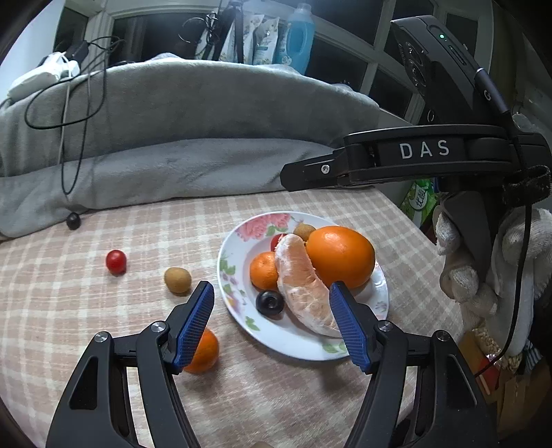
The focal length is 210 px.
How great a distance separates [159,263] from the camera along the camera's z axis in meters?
0.205

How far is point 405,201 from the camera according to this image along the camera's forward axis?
26.65 inches

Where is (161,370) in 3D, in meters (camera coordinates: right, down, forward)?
(-0.036, 0.046, 0.050)

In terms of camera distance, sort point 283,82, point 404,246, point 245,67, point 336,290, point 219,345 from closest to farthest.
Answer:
point 336,290 < point 219,345 < point 245,67 < point 283,82 < point 404,246

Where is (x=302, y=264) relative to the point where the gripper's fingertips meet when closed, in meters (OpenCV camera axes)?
(0.026, -0.005, 0.047)

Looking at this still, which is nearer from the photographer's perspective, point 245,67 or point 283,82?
point 245,67

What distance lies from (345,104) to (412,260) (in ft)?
1.025

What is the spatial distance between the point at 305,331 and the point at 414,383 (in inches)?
5.84

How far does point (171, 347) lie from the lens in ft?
0.213

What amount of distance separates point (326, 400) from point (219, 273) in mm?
146

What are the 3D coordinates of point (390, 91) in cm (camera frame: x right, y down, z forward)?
(91.5, -106.5, 120.1)

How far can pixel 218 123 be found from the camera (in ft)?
0.952

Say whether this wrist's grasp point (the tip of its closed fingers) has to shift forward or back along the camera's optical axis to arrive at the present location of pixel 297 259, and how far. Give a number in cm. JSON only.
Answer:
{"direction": "forward", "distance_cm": 4.7}

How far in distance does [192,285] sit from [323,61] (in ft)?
4.375

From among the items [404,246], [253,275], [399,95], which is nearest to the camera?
[253,275]

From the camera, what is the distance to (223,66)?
233 mm

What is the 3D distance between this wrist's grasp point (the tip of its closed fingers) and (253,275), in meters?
0.065

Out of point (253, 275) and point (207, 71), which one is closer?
point (253, 275)

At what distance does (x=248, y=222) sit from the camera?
234 mm

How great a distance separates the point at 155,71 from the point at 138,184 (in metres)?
0.162

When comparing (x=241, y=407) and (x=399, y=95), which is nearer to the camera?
(x=241, y=407)

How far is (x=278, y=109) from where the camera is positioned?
12.26 inches

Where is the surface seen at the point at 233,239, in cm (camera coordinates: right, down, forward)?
(-3.9, 1.1, 21.2)

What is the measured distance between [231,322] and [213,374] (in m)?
0.053

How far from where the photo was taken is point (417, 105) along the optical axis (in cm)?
131.0

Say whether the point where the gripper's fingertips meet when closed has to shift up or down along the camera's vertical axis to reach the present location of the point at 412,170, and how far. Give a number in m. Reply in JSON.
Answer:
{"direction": "up", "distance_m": 0.057}

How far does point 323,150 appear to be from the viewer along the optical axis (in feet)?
1.234
